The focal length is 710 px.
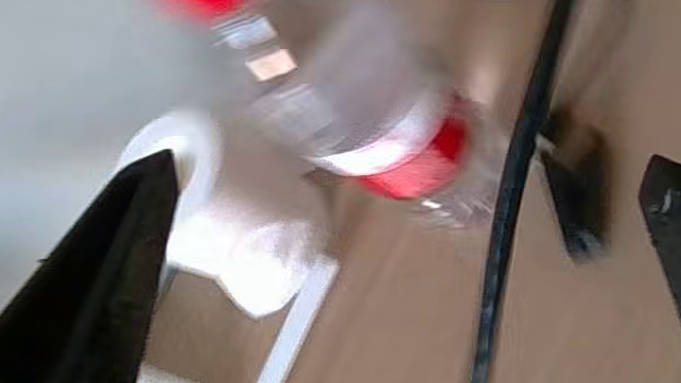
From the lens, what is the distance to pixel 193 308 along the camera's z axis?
1.536 ft

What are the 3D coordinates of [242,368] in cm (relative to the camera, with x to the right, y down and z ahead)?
(-5.9, 10.7, 42.8)

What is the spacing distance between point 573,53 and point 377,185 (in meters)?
0.15

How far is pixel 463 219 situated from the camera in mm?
359

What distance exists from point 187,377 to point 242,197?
5.82 inches

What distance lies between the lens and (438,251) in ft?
1.26

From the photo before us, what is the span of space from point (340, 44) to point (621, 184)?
0.536 ft

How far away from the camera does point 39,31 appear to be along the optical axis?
15.13 inches

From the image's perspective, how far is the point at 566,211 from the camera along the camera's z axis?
0.34 m

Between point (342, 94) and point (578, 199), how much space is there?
0.14 meters

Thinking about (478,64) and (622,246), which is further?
(478,64)

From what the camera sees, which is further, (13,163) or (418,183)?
(13,163)

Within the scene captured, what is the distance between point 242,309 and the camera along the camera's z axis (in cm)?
44.4

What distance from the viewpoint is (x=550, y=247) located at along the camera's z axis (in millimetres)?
351

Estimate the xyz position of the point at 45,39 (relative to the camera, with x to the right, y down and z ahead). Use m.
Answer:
(-0.160, -0.082, 0.388)

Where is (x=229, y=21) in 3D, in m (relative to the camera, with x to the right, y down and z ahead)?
(-0.037, -0.056, 0.235)

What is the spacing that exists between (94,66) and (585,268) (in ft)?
0.95

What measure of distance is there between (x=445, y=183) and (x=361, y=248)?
0.328 feet

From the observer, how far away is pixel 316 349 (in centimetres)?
40.6

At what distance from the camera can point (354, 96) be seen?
0.28 meters

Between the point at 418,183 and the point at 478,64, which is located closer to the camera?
the point at 418,183
